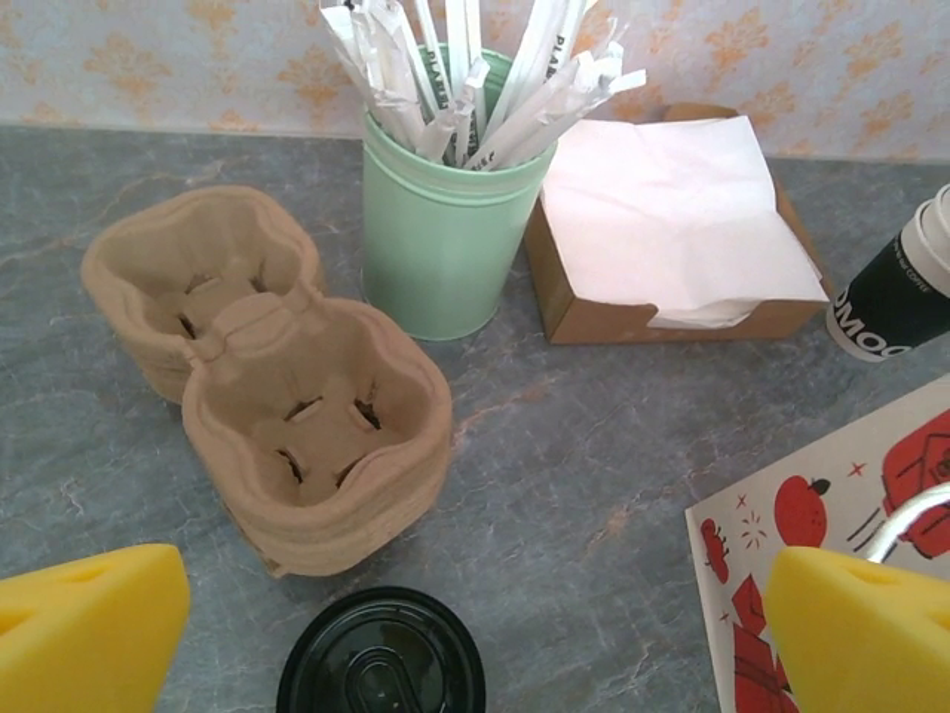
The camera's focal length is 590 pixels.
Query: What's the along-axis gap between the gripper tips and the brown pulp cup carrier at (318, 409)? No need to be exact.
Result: 7 inches forward.
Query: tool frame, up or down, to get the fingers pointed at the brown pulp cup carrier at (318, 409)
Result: The gripper should go down.
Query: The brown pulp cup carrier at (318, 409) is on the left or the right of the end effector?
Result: Should be left.
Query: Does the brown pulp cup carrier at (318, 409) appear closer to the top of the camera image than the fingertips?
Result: Yes.
